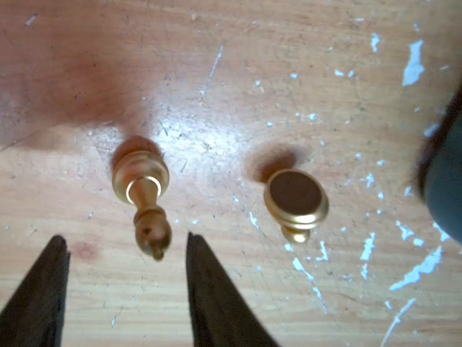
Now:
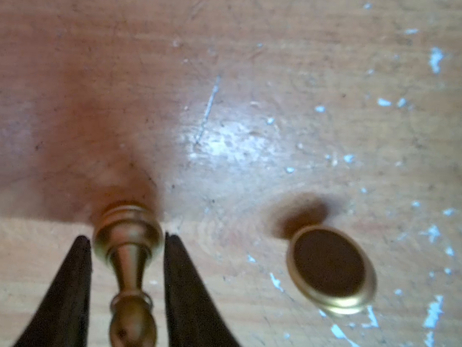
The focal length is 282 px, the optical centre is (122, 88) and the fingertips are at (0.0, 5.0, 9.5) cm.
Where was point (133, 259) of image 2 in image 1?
[151, 187]
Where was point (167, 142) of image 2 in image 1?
[179, 97]
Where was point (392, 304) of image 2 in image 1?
[338, 240]
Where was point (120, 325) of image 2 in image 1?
[146, 225]
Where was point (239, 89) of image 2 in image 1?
[237, 56]
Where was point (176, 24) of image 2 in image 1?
[194, 2]
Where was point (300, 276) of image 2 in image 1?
[275, 204]
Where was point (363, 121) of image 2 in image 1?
[324, 87]
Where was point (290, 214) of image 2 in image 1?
[268, 161]
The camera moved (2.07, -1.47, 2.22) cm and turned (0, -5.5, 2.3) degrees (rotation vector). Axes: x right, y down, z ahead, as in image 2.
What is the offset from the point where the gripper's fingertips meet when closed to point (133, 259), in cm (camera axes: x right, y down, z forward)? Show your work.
In image 1: (151, 187)
Lens distortion: small
Without the rotation = (151, 187) rotated by (0, 5.5, -2.3) degrees = (183, 187)
Shift in y = 187 - 259 = -72 px
Pixels from centre = 187 - 88 = 99 px
Depth = (focal length * move down - pixels from centre * move ahead) / shift = (282 * (-1.47) - 99 * 2.22) / (-72) = (-414.54 - 219.78) / (-72) = -634.32 / (-72) = 8.8 cm
Right of the camera ≈ 0.3 cm
Down from the camera ≈ 5.0 cm
From the fingertips = (right, down, depth) - fingertips = (0.3, 5.0, 8.8) - (0.0, 5.0, 9.5) = (0.3, 0.0, -0.7) cm
Between the fingers? yes
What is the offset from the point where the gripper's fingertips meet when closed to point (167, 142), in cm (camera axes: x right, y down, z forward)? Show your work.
In image 1: (179, 97)
Lens distortion: small
Without the rotation = (179, 97) rotated by (0, 5.5, -2.3) degrees = (208, 94)
Shift in y = 94 - 142 = -48 px
Pixels from centre = 94 - 88 = 6 px
Depth = (focal length * move down - pixels from centre * move ahead) / shift = (282 * (-1.47) - 6 * 2.22) / (-48) = (-414.54 - 13.32) / (-48) = -427.86 / (-48) = 8.9 cm
Right of the camera = (x - centre x) * depth / focal length = (167 - 122) * 8.9 / 282 = 1.4 cm
Down from the camera = (y - centre y) * depth / focal length = (142 - 88) * 8.9 / 282 = 1.7 cm
From the fingertips = (right, down, depth) - fingertips = (1.4, 1.7, 8.9) - (0.0, 5.0, 9.5) = (1.4, -3.3, -0.6) cm
Between the fingers? no
